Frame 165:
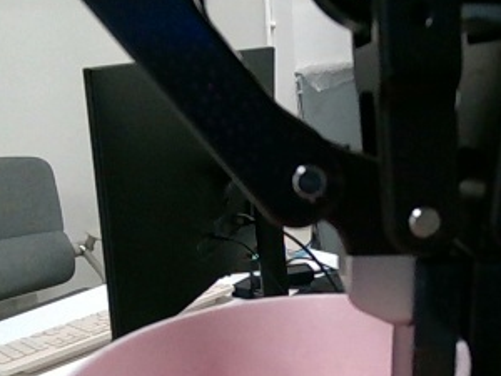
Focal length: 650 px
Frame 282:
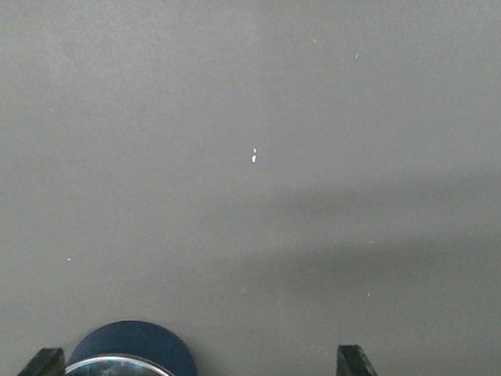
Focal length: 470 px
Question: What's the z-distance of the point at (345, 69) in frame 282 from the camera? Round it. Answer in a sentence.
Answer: Measured from the camera, the point at (345, 69) in frame 282 is 49 cm away.

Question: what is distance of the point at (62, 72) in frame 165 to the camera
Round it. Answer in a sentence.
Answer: From the lens, the point at (62, 72) in frame 165 is about 246 cm away.

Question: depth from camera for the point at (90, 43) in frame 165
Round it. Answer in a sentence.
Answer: The point at (90, 43) in frame 165 lies at roughly 252 cm from the camera.

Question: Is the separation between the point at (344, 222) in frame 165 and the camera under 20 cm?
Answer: yes

